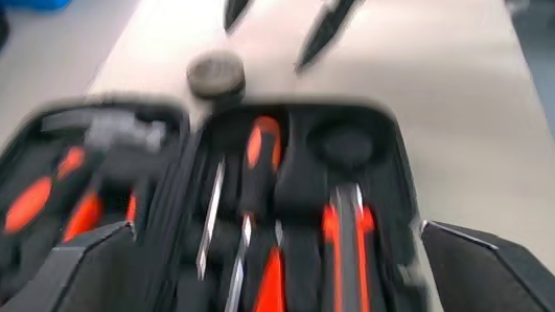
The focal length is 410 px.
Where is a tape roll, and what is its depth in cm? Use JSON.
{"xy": [215, 72], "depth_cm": 36.9}
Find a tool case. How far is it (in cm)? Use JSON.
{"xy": [172, 171], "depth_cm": 27.6}
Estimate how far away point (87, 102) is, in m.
0.330
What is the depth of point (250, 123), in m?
0.311
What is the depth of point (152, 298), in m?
0.220
